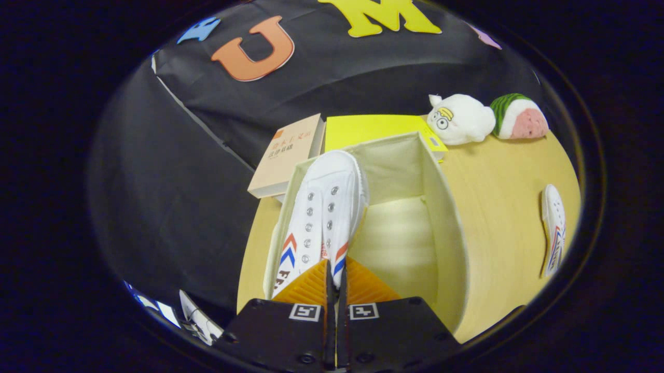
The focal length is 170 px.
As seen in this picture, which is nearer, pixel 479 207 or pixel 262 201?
pixel 479 207

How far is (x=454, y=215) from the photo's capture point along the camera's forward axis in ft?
0.392

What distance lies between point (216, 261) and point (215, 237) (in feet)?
0.433

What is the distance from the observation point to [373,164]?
9.43 inches

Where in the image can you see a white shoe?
[322,212]

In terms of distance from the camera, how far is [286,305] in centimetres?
6.2

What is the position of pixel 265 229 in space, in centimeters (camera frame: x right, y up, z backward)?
(-20.4, -12.8, -43.6)

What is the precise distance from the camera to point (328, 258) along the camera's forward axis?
0.427 ft

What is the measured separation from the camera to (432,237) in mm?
246

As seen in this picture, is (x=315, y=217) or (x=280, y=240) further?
(x=280, y=240)

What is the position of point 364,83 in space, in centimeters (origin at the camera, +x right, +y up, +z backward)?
(9.4, 41.4, -44.1)

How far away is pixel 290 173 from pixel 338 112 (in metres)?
0.378

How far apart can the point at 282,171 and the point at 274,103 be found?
1.248 ft

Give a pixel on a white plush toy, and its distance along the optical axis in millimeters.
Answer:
(459,119), 258 millimeters

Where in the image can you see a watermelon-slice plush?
(519, 116)

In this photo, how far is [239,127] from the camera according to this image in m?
0.573

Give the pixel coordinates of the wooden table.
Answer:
(498, 217)

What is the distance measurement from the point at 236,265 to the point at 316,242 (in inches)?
29.58

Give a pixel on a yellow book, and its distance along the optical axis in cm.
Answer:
[368, 129], 34.6 cm

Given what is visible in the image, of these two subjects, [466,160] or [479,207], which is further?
[466,160]

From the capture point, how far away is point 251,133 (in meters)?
0.612

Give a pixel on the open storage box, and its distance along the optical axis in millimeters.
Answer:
(441, 207), 168 millimeters

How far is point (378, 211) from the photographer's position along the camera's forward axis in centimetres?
32.6
